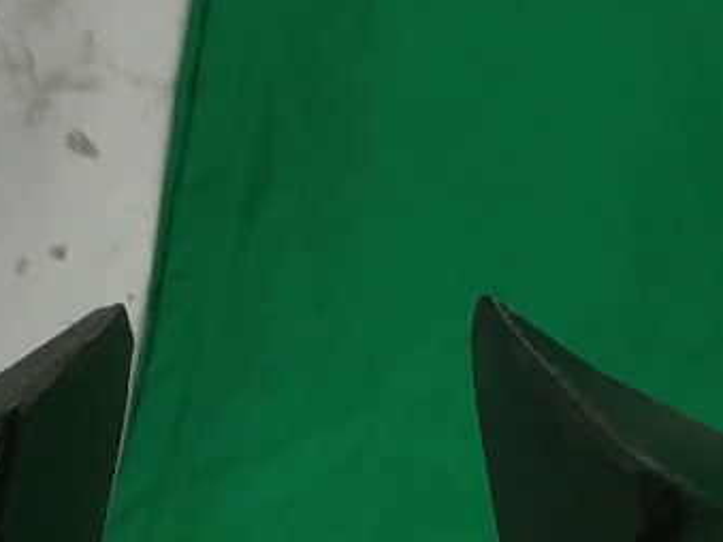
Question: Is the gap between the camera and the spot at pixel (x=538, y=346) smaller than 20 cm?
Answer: yes

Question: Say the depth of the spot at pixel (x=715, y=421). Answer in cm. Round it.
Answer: 40 cm

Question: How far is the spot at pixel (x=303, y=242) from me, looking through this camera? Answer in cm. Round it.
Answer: 29 cm

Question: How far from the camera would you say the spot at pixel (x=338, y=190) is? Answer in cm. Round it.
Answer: 29 cm

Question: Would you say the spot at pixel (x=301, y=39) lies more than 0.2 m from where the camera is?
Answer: yes

